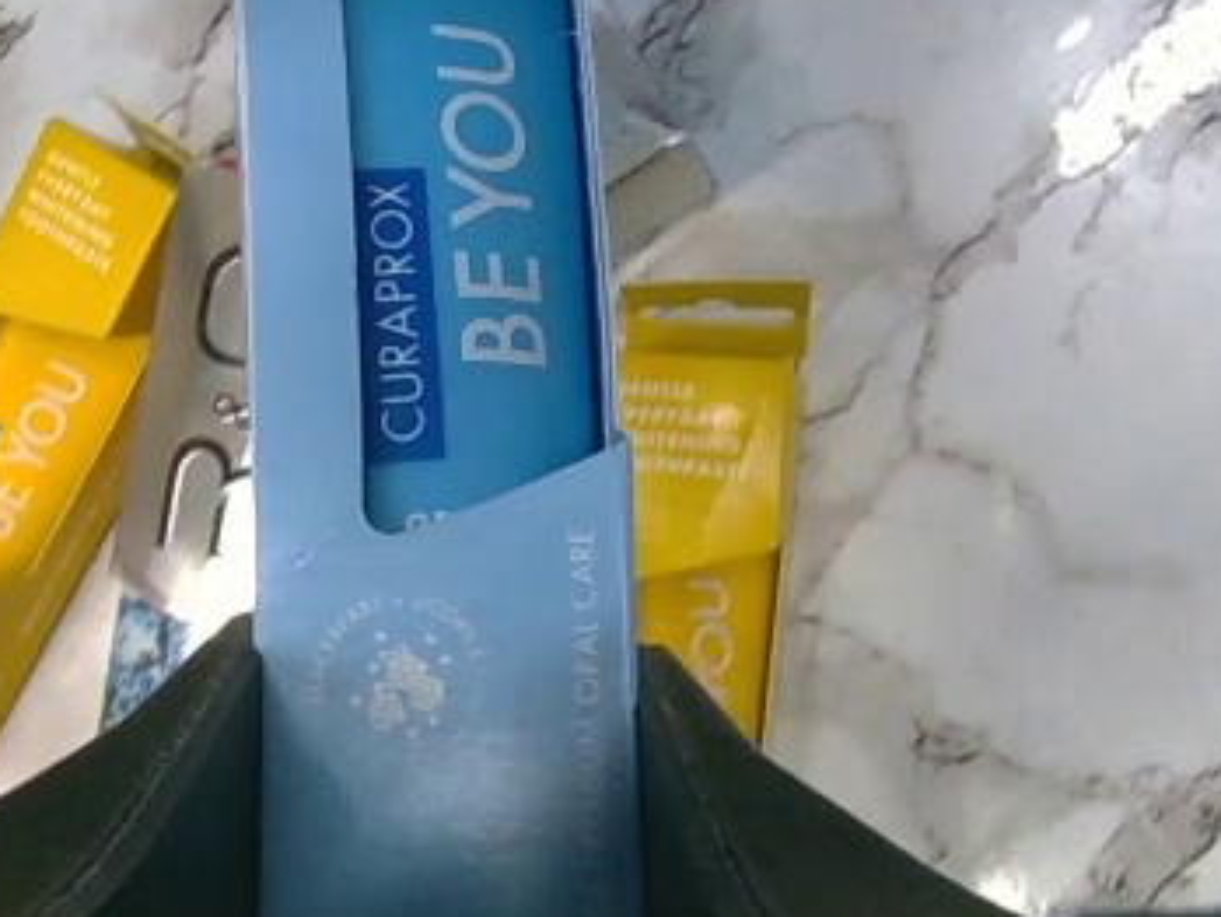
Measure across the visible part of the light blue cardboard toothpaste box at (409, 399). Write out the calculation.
True size ≈ 3.5 cm
Edge pixels: (255, 404), (611, 394)
Apparent size = √((611 − 255)² + (404 − 394)²) = 356 px
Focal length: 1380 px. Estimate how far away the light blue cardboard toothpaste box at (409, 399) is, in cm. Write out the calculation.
Distance from the camera = focal length × true size ÷ apparent size = 1380 × 3.5 ÷ 356 = 13.6 cm
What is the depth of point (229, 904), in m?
0.11
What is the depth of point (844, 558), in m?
0.27
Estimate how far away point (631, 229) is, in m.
0.27
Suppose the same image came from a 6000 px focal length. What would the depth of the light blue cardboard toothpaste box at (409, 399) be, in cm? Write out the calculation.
Distance from the camera = focal length × true size ÷ apparent size = 6000 × 3.5 ÷ 356 = 59.0 cm
